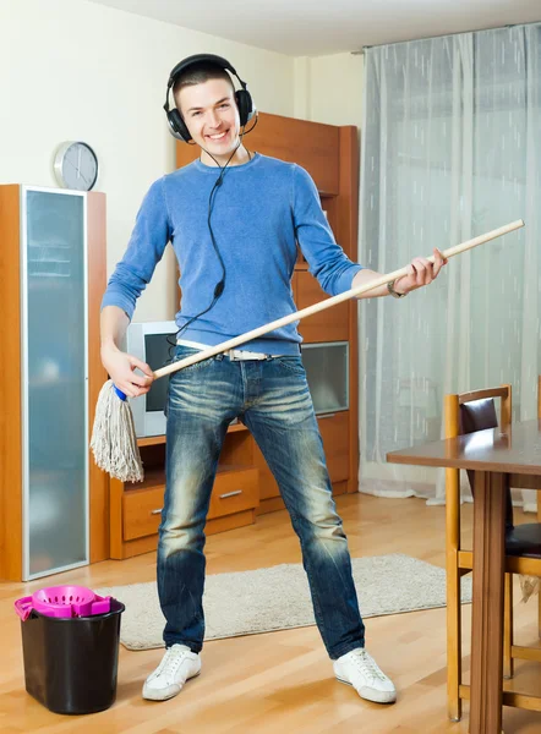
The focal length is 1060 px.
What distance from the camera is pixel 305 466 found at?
2.57 metres

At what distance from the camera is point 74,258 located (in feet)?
13.3

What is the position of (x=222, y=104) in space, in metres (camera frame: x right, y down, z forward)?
(-0.11, -0.61, 2.48)

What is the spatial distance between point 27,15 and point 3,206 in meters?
0.94

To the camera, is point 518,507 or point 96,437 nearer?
point 96,437

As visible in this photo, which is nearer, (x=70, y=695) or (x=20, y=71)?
(x=70, y=695)

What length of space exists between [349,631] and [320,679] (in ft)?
0.83

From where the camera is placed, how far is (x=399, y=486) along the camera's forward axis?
18.4 ft

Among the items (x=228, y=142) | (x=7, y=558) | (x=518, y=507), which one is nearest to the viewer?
(x=228, y=142)

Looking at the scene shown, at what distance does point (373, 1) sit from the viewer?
4.72 metres

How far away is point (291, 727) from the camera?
249 centimetres

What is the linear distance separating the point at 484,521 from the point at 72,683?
1085 millimetres

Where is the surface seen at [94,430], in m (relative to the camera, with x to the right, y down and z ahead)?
(-0.43, 0.15, 2.58)

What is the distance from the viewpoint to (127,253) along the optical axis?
2631mm

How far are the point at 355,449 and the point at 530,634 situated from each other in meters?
2.63

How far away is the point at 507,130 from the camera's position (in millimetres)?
5223

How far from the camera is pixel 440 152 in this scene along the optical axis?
17.8 ft

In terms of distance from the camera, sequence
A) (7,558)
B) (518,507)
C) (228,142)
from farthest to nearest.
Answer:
(518,507) > (7,558) > (228,142)

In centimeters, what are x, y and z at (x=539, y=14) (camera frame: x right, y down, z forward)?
(126, -166, 496)

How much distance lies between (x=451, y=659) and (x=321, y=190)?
11.3ft

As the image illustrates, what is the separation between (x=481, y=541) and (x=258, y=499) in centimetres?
280

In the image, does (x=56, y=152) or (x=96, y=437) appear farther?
(x=56, y=152)

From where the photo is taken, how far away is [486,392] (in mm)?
2699
